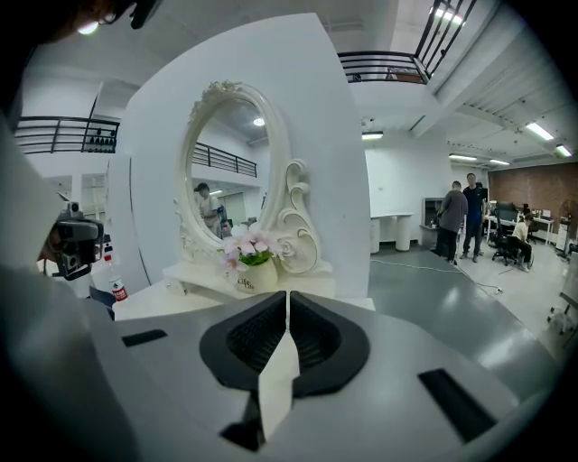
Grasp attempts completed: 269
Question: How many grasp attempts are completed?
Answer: 269 grasp attempts have been completed.

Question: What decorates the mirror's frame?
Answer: Ornate carved scrollwork

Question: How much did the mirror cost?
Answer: Can't tell from the photo

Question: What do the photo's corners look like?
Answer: Dark, from the wide fisheye view

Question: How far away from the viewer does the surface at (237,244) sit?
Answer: 25.9 centimeters

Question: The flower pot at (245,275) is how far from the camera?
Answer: 32.1 centimeters

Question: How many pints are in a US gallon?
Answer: Eight pints

